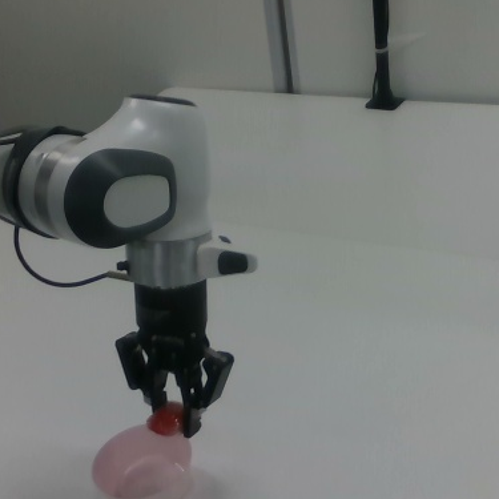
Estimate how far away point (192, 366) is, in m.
0.839
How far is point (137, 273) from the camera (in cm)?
79.4
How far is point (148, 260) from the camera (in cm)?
78.3
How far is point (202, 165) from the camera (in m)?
0.778
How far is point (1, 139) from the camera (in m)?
0.760
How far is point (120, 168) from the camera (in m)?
0.696
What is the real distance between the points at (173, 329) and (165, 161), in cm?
17.4
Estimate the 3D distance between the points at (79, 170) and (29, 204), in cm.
7.0
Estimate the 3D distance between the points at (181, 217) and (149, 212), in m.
0.058
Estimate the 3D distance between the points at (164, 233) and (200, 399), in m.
0.186
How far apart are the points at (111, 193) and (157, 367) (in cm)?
23.8
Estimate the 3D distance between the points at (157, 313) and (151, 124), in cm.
18.9
